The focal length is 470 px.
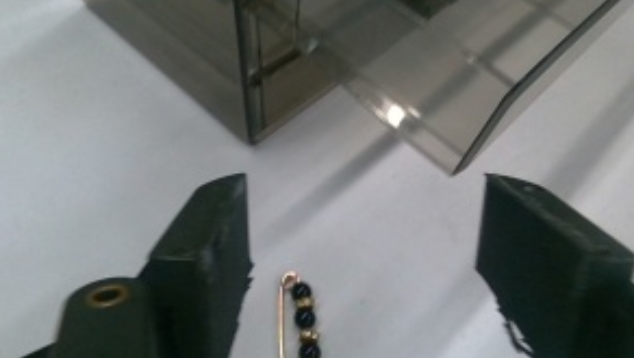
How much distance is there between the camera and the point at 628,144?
0.715ft

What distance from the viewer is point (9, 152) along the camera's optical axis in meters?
0.196

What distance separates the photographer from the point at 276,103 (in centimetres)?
19.7

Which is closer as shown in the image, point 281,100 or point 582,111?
point 281,100

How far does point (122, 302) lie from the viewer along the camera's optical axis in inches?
2.61

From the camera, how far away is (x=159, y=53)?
0.215 meters

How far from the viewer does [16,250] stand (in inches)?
6.76

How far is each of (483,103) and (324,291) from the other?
93 mm

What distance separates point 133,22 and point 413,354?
0.184 meters

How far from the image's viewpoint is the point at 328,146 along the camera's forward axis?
0.207 meters

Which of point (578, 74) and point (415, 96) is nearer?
point (415, 96)

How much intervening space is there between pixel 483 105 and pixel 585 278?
4.8cm

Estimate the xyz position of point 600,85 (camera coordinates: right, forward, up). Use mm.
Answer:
(143, 239, 47)

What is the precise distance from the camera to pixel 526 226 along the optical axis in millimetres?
84

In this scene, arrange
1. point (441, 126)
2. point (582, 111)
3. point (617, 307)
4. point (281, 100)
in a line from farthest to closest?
point (582, 111), point (281, 100), point (441, 126), point (617, 307)

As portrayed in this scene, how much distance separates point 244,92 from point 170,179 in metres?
0.049

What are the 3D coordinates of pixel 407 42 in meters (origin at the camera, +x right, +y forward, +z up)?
(0.021, 0.112, 0.032)

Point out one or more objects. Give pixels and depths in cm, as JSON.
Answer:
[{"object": "beaded pin", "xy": [305, 356], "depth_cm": 15.2}]
